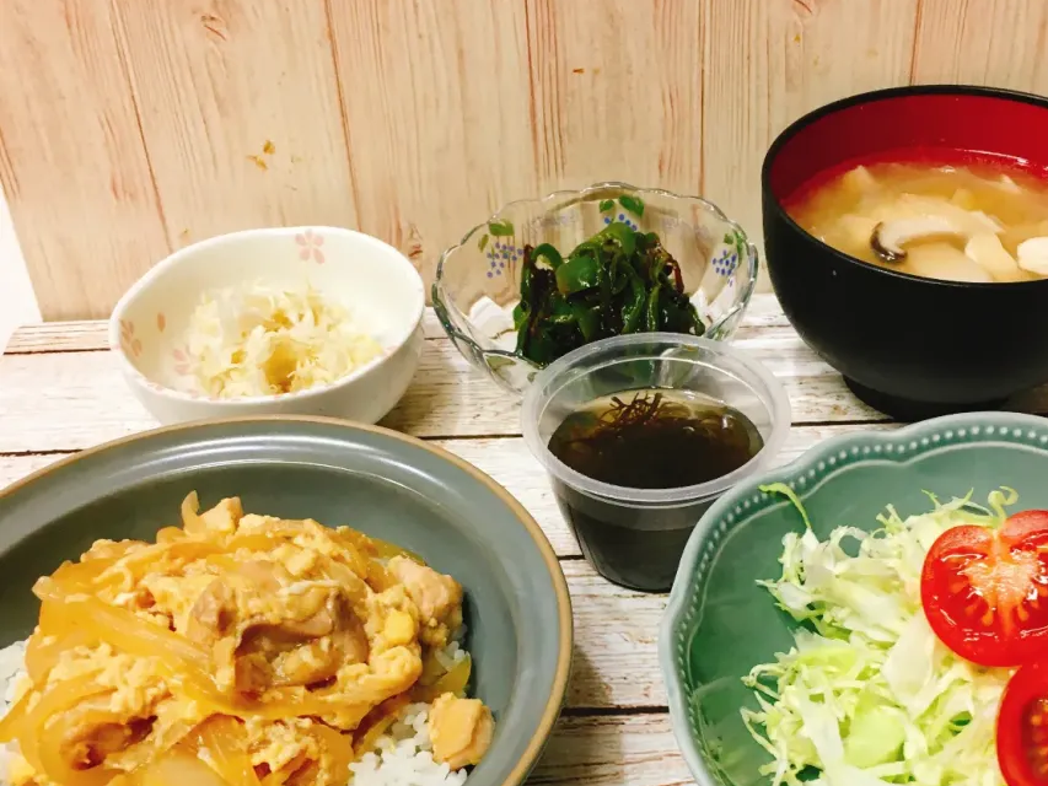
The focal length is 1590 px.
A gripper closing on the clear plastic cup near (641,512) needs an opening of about 0.071 meters.
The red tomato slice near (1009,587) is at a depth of 0.387 meters.
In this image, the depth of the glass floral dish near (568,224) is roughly 0.557 meters.
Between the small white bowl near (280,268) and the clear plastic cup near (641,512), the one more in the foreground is the clear plastic cup.
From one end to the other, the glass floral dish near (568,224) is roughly 0.108 meters.
